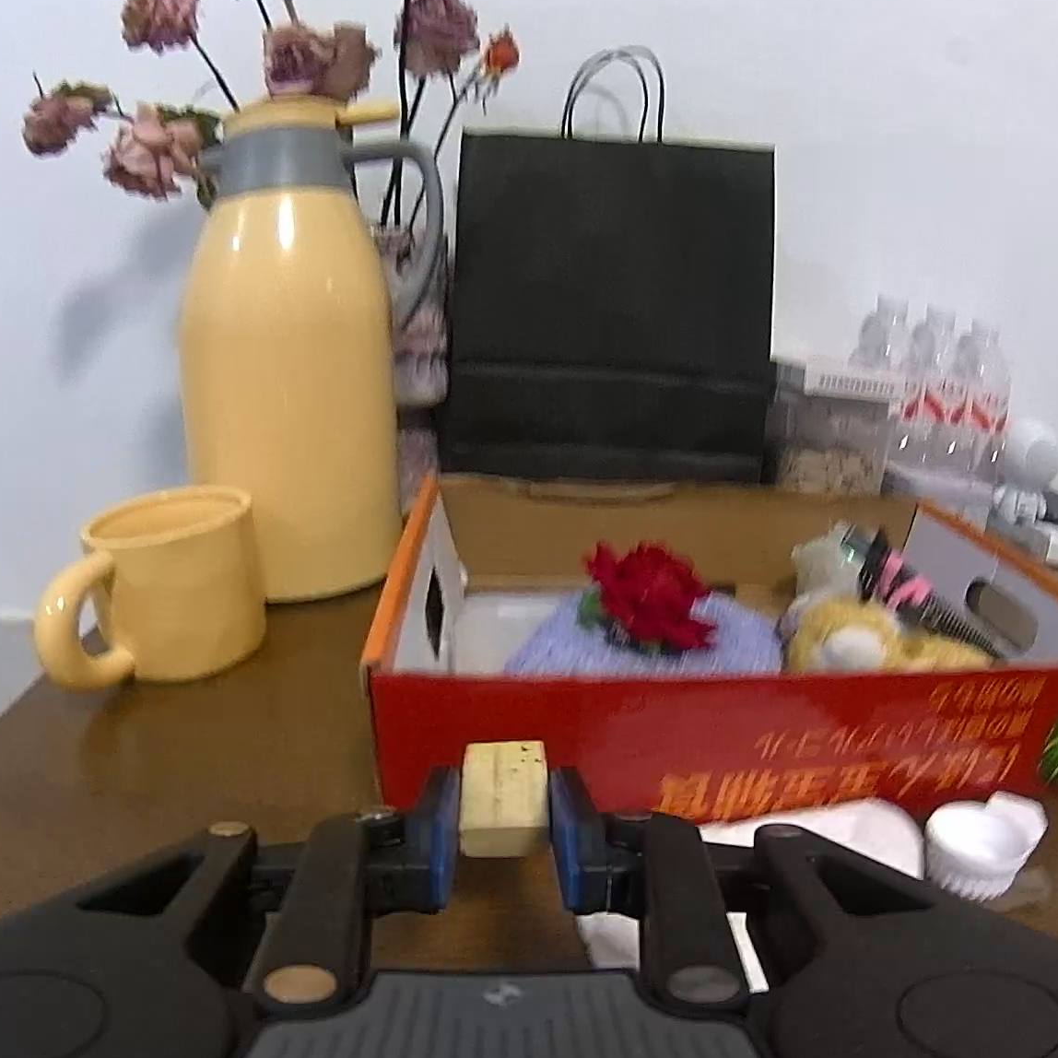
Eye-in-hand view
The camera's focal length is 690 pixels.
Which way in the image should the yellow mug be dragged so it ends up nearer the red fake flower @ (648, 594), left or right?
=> right
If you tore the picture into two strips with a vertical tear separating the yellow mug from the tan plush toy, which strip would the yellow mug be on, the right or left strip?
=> left
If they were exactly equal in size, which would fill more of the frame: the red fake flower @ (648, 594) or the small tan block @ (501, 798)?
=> the small tan block
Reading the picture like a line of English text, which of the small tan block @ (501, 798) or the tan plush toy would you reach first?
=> the small tan block
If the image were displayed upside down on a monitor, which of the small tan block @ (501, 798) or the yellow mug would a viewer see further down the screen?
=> the yellow mug
